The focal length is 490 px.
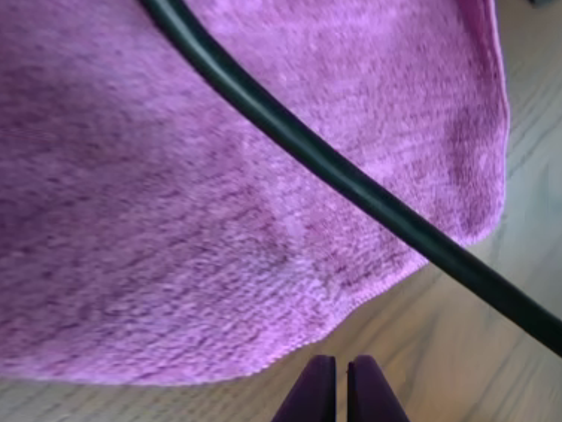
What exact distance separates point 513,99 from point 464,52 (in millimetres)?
66

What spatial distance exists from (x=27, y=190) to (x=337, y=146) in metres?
0.11

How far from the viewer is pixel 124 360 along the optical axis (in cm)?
14.5

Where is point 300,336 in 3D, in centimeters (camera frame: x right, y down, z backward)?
(0.8, 4.5, -17.7)

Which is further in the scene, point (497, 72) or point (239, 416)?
point (497, 72)

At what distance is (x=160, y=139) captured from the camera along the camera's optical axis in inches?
6.27

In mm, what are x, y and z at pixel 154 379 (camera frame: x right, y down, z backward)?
(-37, 50, -150)

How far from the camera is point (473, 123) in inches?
9.95

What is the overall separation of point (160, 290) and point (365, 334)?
9.8 cm

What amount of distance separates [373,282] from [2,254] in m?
0.13

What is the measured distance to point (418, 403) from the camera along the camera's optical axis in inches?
8.93

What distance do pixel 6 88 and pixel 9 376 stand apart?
7.5 cm

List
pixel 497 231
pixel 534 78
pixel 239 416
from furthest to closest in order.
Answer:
pixel 534 78 → pixel 497 231 → pixel 239 416

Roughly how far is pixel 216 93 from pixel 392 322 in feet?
0.42

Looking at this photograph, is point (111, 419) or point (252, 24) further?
point (252, 24)

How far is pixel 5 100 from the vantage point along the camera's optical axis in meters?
0.13

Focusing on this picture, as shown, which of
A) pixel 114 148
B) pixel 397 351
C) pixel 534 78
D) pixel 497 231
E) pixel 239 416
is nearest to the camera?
pixel 114 148

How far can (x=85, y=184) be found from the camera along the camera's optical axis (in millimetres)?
146

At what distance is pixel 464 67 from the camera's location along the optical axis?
25.0 cm

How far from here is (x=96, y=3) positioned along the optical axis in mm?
149

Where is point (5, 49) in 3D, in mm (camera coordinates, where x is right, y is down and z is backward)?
(-72, -42, -135)

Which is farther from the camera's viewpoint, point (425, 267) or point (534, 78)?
point (534, 78)

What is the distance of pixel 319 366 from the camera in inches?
3.40
